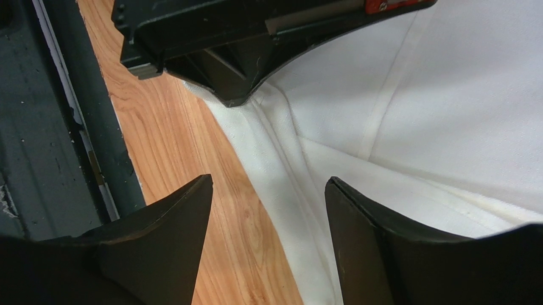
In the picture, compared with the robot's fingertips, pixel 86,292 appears lower.
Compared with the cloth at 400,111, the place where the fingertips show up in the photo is lower.
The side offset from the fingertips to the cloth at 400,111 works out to 9.2 cm to the right.
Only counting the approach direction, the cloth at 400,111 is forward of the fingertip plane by 5.9 cm.
